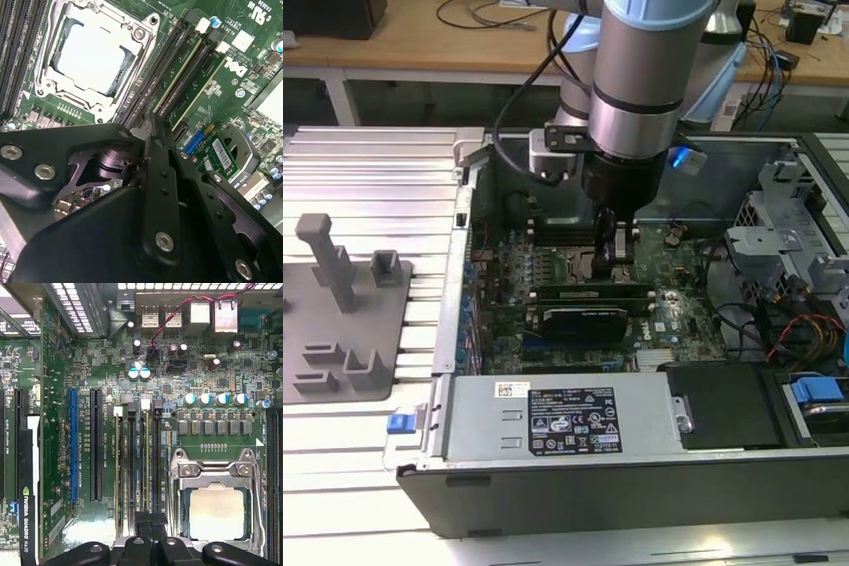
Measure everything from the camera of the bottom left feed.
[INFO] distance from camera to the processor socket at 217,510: 8.1 inches
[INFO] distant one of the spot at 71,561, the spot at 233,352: the spot at 233,352
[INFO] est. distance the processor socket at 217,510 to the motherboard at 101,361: 6.0 inches
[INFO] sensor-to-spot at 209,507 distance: 8.1 inches
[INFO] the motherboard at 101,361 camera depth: 8.4 inches
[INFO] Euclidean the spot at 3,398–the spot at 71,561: 6.3 inches
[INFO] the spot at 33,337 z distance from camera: 8.3 inches
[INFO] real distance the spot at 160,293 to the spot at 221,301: 1.8 inches
